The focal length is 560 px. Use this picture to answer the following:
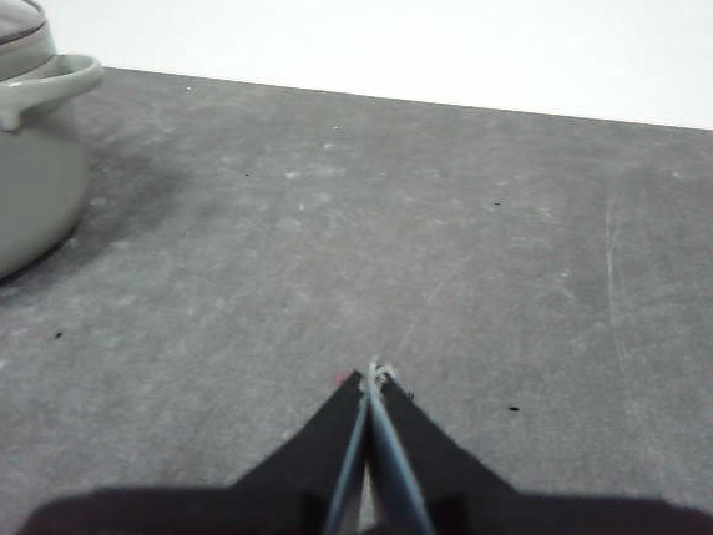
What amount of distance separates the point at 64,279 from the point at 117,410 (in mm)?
125

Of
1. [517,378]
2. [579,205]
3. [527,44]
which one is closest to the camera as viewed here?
[517,378]

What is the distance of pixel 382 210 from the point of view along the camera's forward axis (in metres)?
0.464

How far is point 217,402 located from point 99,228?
200mm

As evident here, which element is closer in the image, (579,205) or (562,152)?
(579,205)

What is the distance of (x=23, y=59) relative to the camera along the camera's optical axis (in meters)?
0.313

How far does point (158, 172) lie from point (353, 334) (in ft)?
0.891

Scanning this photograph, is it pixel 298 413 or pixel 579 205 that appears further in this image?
pixel 579 205

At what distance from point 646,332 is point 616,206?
7.35 inches

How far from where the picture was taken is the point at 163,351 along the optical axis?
30.7cm

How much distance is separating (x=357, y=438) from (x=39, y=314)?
0.949ft

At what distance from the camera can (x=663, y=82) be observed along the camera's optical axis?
674 mm

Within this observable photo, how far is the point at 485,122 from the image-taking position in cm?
67.0

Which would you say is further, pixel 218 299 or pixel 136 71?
pixel 136 71

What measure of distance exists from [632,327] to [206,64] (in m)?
0.626

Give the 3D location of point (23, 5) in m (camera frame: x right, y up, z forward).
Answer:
(-0.208, 0.164, 0.360)

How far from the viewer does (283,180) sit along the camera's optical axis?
50.3cm

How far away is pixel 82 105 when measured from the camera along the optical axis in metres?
0.633

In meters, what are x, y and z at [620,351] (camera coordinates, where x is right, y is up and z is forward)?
(0.156, -0.049, 0.328)

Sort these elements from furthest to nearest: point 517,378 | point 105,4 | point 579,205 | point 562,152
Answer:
1. point 105,4
2. point 562,152
3. point 579,205
4. point 517,378

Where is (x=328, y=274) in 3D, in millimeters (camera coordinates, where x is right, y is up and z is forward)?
(-19, -5, 379)

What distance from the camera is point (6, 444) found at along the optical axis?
251 millimetres

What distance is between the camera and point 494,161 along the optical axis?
0.570 m
